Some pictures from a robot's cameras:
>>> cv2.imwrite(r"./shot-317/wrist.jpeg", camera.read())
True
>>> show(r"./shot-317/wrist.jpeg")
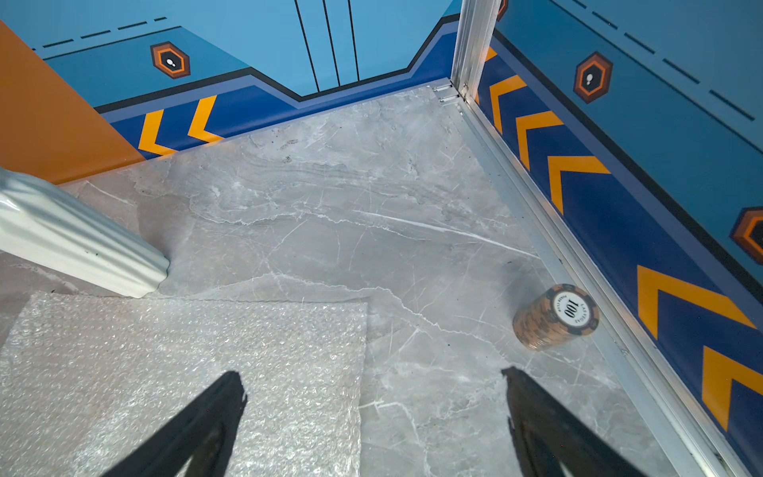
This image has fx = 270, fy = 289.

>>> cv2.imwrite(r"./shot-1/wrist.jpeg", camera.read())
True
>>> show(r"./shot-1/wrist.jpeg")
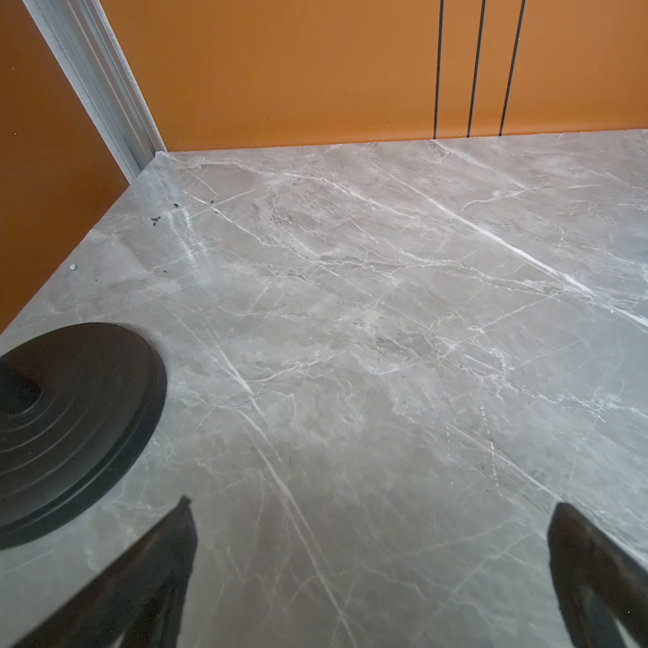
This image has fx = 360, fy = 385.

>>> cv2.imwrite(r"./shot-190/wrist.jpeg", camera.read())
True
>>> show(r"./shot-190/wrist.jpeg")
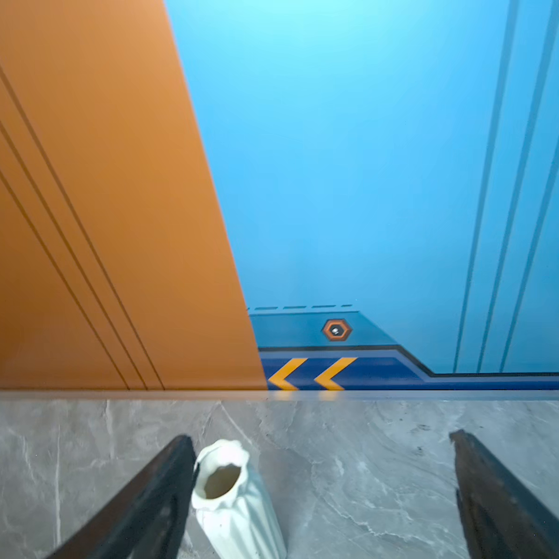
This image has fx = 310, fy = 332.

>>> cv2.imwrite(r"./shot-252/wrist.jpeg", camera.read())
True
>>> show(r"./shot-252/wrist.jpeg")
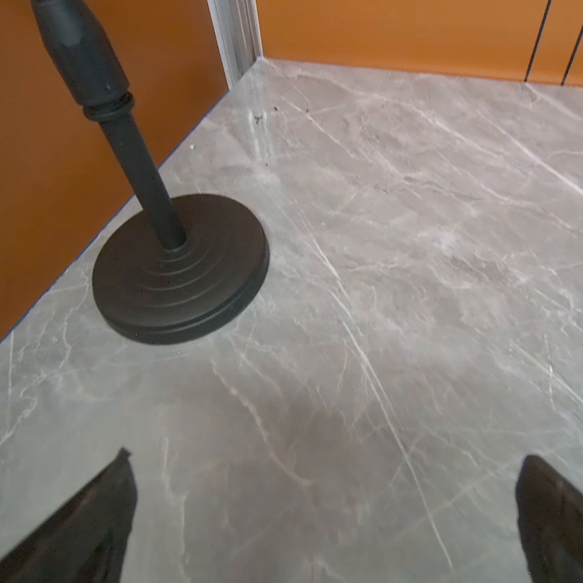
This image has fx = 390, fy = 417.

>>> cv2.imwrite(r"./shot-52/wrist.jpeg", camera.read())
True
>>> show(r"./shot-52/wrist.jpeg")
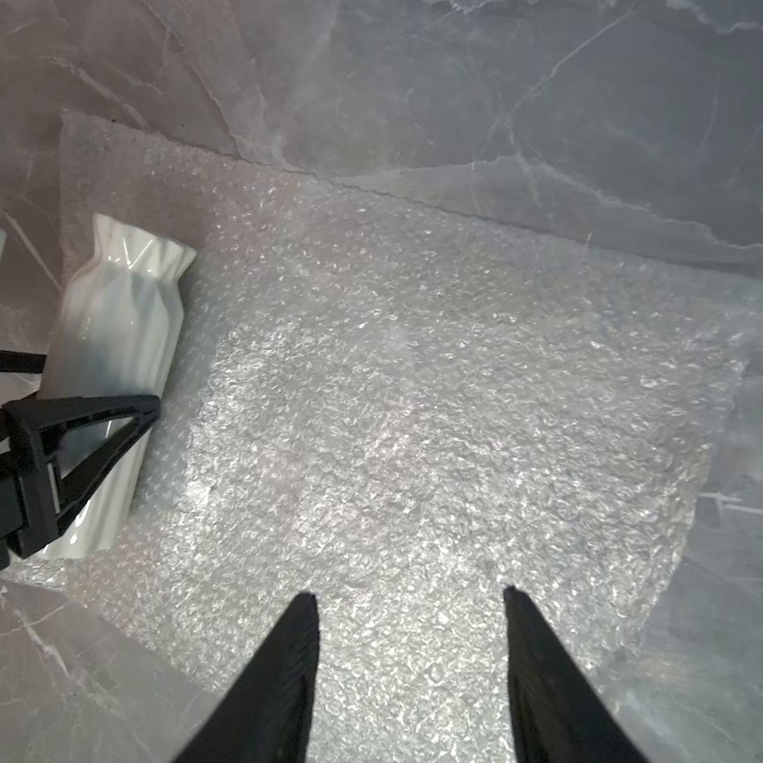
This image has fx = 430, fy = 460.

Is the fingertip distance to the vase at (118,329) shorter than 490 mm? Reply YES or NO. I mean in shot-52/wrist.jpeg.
YES
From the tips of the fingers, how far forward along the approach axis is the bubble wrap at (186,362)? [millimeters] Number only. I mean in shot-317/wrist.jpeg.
135
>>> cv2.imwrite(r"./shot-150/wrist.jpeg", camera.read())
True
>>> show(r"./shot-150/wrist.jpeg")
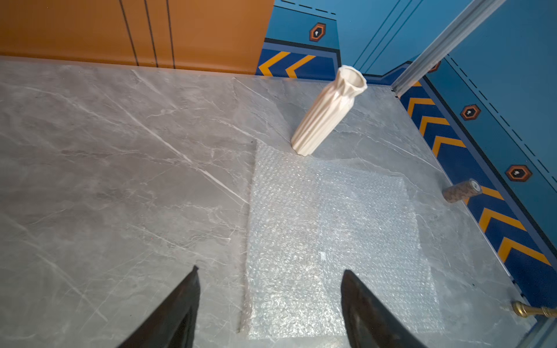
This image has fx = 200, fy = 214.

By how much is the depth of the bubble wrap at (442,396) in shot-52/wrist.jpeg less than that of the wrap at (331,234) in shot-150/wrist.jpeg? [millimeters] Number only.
149
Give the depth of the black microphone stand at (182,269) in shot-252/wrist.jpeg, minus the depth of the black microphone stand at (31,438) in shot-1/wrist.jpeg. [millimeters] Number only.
70
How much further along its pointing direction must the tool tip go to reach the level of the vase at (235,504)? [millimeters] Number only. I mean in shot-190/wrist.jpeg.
88
